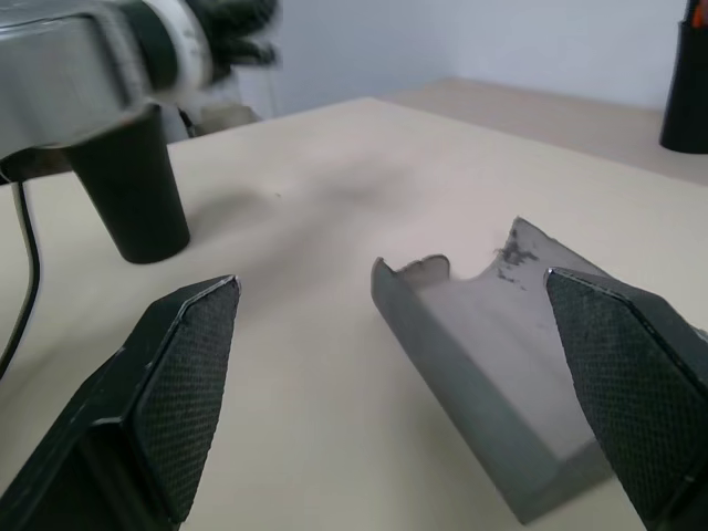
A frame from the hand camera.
est. distance the spot at pixel column 637, row 486 to the spot at pixel column 412, row 416 (millimetres):
146
measured distance the spot at pixel column 134, row 39 to the spot at pixel column 69, row 51 (millimetres):
40
the spot at pixel column 69, row 51 vs the spot at pixel column 582, row 302 closest:
spot at pixel column 582, row 302
spatial distance the spot at pixel column 632, row 449 to the spot at pixel column 582, row 302 (millimetres):
27
the spot at pixel column 32, row 385 depth value (millimetres):
256
the spot at pixel column 412, row 416 distance to camera (millimetres):
208
larger camera distance the spot at pixel column 134, row 39 or the spot at pixel column 632, row 449:
spot at pixel column 134, row 39
distance camera to the spot at pixel column 637, row 486 (millimetres):
68
